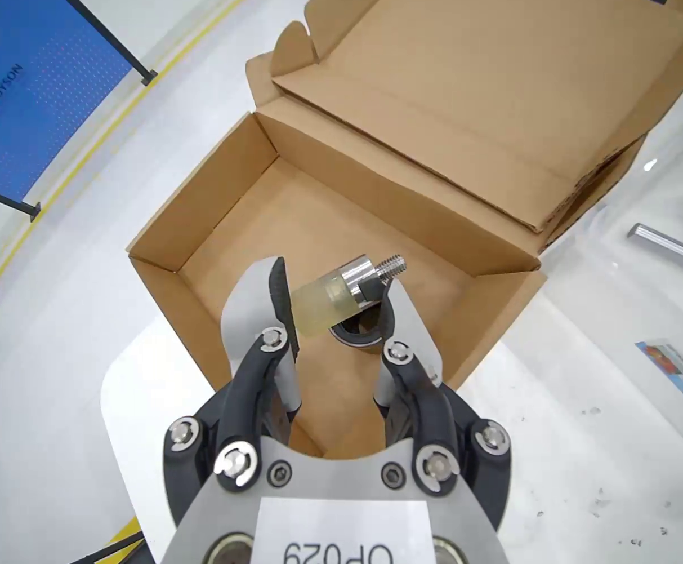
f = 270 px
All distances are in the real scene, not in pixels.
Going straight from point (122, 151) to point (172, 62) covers 76 centimetres.
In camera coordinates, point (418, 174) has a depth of 21 centimetres.
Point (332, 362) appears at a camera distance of 25 centimetres.
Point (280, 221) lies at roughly 31 centimetres from the camera.
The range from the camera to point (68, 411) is 119 centimetres.
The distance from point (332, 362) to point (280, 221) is 17 centimetres.
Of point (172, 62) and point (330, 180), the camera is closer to point (330, 180).
